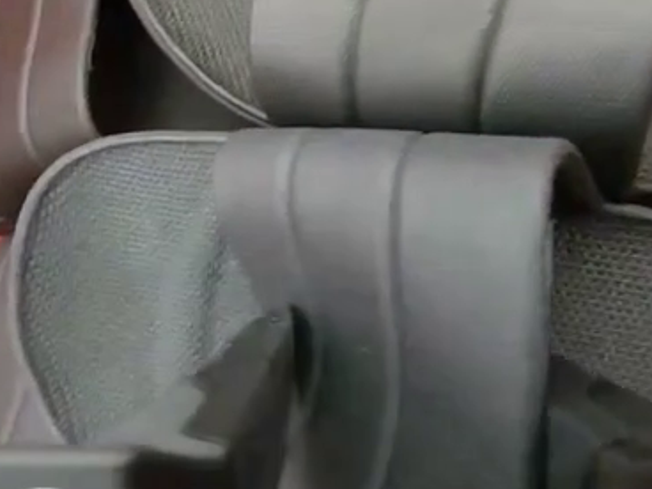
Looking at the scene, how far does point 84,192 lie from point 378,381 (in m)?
0.078

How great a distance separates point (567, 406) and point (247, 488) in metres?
0.038

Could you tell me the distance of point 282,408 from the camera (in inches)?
3.35

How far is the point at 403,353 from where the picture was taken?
0.084 meters

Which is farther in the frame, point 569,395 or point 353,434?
point 353,434

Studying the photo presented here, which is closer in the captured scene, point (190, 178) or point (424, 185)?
point (424, 185)

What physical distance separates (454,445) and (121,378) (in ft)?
0.228

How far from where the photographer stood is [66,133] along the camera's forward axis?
0.140m

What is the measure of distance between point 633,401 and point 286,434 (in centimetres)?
5.0

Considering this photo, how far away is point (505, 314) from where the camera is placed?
76 mm

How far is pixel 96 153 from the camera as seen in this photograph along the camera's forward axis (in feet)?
0.407

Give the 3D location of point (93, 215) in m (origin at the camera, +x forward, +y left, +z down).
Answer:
(0.124, 0.051, -0.006)

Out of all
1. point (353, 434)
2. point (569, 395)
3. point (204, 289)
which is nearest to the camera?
point (569, 395)

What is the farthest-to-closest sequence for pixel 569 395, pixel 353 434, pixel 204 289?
pixel 204 289 → pixel 353 434 → pixel 569 395

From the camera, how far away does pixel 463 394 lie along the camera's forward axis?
8.0 cm

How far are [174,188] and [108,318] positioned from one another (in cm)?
3.1

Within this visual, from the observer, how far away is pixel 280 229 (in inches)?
3.73

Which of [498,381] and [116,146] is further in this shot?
[116,146]

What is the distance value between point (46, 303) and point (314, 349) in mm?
65

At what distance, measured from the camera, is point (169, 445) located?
57 millimetres

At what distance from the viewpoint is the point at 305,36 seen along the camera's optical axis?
0.096 metres

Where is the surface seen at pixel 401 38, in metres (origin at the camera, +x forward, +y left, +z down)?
(0.091, -0.012, -0.033)

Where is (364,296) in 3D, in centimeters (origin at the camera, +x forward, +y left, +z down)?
(8.7, -0.6, 0.8)
